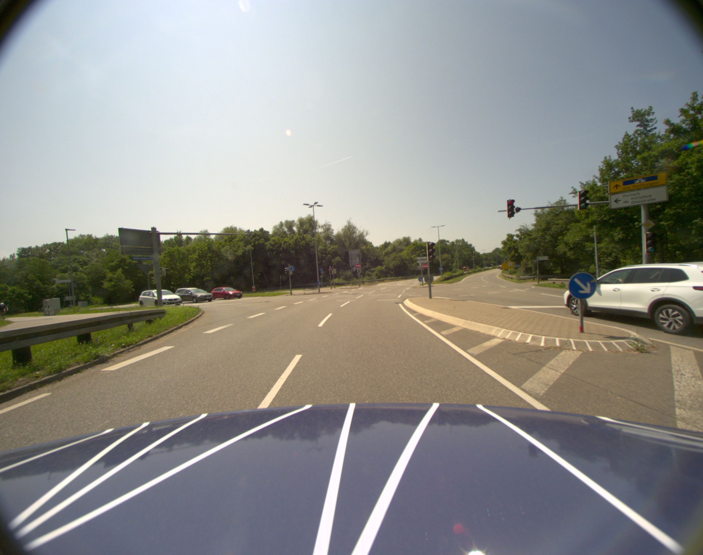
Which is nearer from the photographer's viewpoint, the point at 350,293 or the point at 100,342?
the point at 100,342

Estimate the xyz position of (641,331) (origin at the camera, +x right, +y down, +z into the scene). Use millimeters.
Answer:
(7542, 1334, 6462)

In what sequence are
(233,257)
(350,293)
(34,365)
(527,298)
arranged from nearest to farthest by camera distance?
(34,365) < (527,298) < (350,293) < (233,257)

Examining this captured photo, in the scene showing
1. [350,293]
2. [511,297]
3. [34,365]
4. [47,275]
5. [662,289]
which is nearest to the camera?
[34,365]

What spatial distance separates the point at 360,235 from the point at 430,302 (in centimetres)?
6163

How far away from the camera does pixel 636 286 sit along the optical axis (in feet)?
21.9

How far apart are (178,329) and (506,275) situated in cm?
5815

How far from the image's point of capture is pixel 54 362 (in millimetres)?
4711

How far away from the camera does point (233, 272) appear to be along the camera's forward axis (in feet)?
174

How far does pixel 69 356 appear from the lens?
4.92 metres

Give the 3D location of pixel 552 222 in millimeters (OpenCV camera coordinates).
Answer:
(25797, -7457, 31970)

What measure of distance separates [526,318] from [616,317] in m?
3.13

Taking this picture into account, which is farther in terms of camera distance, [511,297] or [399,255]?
[399,255]

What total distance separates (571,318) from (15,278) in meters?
120

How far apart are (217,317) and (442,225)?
41491 millimetres

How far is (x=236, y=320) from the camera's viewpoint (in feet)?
34.1

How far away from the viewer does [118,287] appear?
54.7 metres

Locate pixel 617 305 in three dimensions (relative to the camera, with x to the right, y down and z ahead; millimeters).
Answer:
(7452, 721, 6964)

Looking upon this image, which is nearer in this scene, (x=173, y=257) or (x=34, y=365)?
(x=34, y=365)

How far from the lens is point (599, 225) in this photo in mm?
19932

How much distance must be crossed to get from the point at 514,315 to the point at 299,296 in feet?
67.3

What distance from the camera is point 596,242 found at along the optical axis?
22.0m

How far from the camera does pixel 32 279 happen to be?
71.4 meters
